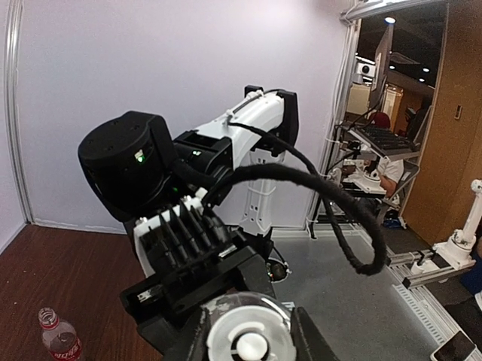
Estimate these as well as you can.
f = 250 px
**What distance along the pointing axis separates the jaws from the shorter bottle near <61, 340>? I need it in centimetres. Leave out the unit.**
7.7

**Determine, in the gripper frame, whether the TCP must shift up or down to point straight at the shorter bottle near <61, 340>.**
down

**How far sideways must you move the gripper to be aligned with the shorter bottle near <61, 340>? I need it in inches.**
left by 11.0

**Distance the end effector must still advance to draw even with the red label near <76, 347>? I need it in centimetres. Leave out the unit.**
8.6

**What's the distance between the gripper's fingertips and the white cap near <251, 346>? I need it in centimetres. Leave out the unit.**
2.6

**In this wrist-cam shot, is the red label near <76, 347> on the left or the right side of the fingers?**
left

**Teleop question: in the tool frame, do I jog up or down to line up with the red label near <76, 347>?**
down

